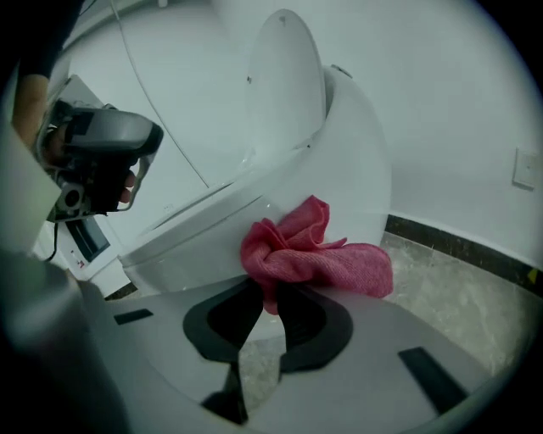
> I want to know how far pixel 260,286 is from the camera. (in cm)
Looks like 9.5 centimeters.
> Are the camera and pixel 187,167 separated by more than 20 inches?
yes
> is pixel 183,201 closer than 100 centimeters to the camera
yes
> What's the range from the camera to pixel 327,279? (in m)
That's 0.083 meters.
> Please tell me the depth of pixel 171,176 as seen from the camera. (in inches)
27.9 inches from the camera.
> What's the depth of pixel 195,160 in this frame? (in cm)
I'd say 74.4 centimeters.
